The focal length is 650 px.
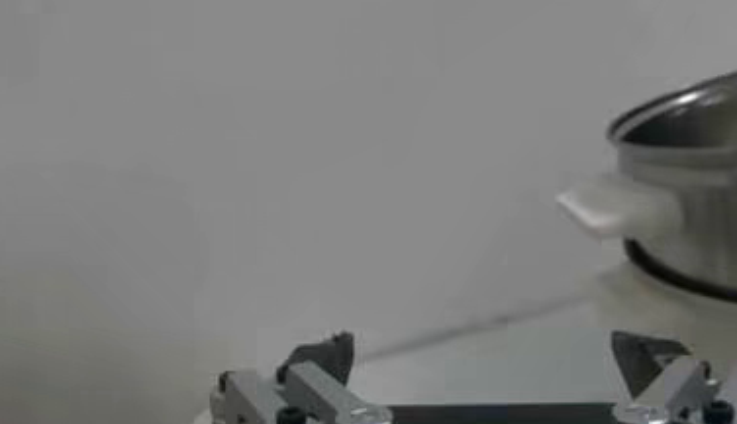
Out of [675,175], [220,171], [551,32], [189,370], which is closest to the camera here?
[675,175]

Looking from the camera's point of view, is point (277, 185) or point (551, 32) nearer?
point (551, 32)

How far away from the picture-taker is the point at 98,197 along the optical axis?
26.91 inches

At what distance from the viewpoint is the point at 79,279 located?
0.71 m

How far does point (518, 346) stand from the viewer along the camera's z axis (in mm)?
631

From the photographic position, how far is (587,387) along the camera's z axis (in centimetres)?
52.0

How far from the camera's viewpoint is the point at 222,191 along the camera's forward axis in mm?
676

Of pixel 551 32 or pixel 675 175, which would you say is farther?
pixel 551 32

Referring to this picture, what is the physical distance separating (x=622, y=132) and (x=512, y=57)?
0.851ft

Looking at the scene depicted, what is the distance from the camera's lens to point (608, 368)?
21.25 inches

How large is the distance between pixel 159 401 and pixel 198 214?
8.55 inches

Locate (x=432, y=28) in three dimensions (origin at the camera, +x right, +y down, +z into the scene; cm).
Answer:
(6.4, -17.9, 62.6)

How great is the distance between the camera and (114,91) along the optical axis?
0.66 m

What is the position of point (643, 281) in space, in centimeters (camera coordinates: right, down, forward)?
(15.2, 3.8, 34.1)

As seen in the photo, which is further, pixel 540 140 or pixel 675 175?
pixel 540 140

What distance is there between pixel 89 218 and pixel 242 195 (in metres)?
0.16

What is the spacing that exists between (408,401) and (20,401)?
438mm

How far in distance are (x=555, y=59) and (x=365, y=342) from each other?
35.7cm

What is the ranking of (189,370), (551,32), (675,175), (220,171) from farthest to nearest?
(189,370), (220,171), (551,32), (675,175)

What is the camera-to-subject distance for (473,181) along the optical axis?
661 mm

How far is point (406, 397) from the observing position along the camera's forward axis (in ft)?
1.97

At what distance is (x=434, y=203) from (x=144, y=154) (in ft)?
0.96

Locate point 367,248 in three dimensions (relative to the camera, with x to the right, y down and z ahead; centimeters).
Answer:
(0.2, 3.8, 68.3)
